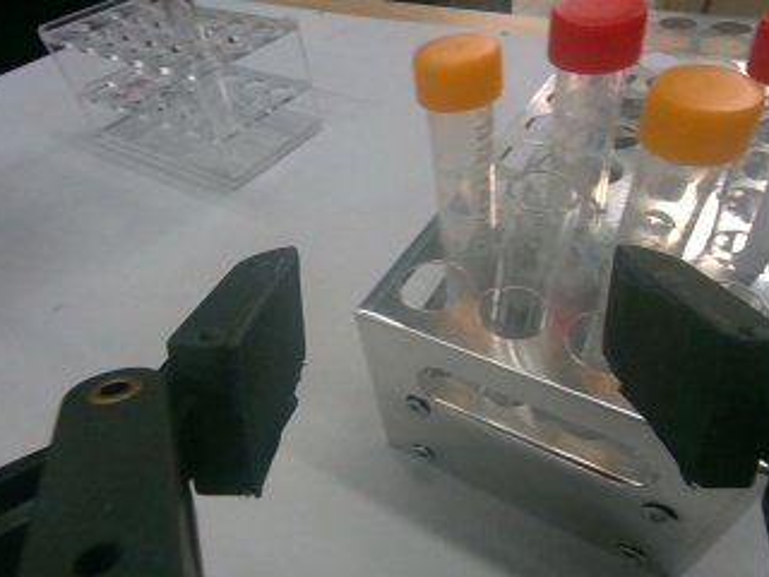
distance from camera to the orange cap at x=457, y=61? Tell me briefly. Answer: From where the picture was taken, the orange cap at x=457, y=61 is about 11.5 cm away.
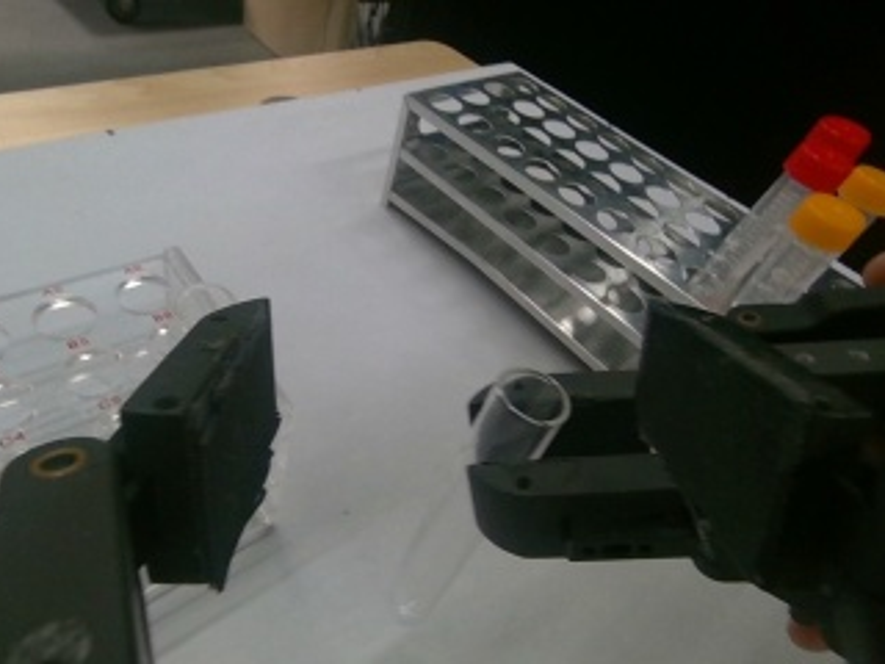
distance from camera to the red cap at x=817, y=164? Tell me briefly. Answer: From where the picture was taken, the red cap at x=817, y=164 is about 22.4 cm away.
